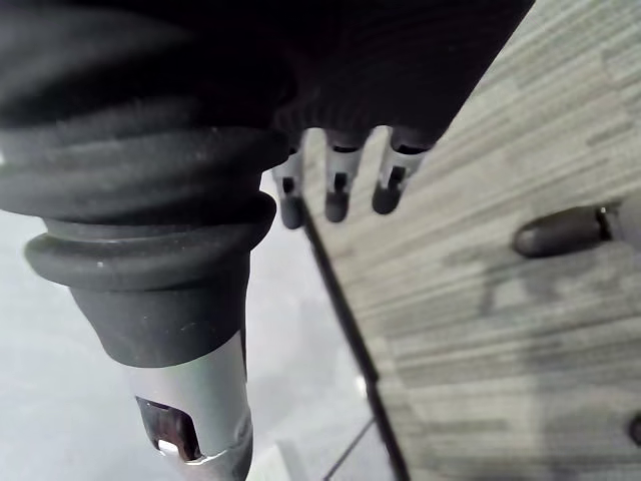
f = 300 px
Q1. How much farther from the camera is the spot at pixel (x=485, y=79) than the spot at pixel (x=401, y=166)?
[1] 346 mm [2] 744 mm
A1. 1

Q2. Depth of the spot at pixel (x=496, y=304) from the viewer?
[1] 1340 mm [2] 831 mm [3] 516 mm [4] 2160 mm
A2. 3

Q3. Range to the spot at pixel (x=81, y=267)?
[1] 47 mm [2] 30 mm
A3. 1

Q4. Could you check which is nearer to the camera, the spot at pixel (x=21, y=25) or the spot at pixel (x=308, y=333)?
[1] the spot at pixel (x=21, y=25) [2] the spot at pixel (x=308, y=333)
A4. 1

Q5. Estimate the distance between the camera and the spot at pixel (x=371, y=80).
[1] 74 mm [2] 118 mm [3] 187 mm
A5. 1

